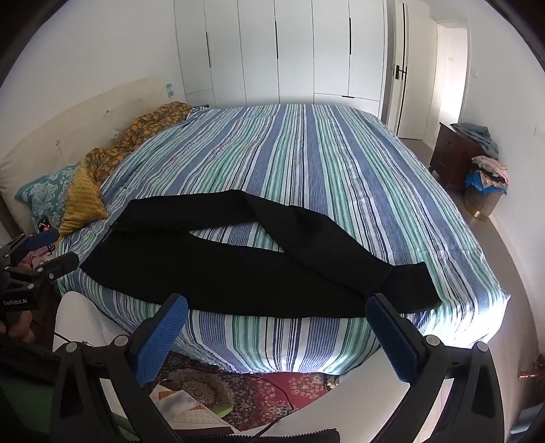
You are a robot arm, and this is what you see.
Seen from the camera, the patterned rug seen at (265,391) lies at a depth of 0.567 meters.
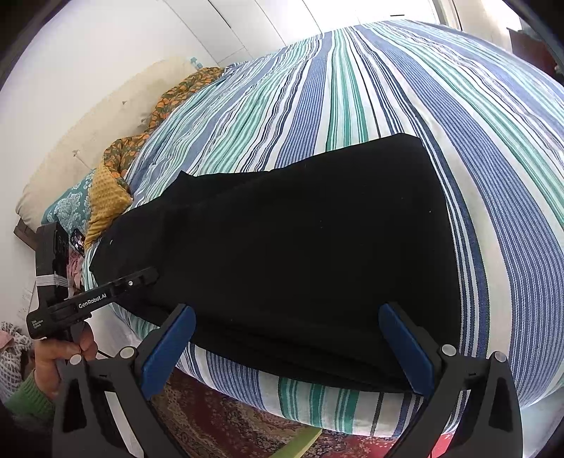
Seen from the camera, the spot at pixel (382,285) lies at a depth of 0.112 meters.
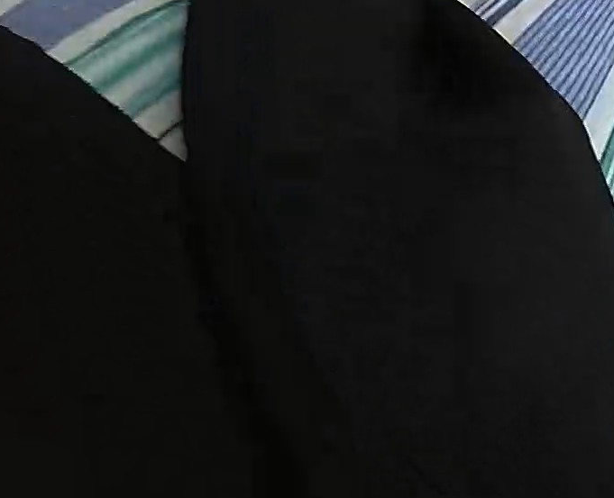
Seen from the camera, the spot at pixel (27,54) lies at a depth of 0.151 meters.
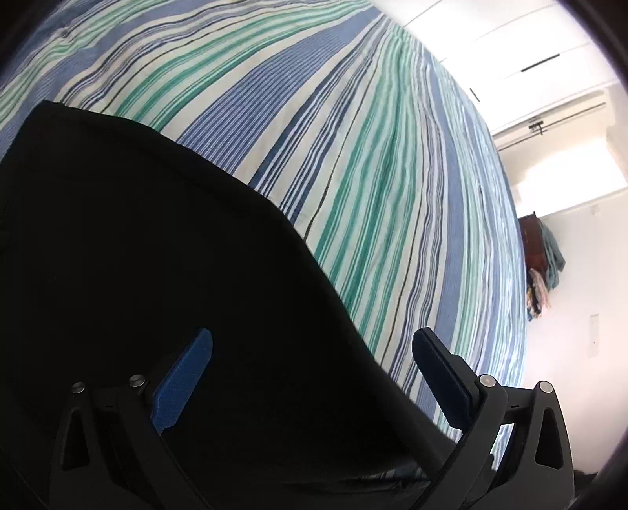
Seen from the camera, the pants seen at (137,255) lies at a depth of 0.103 meters.
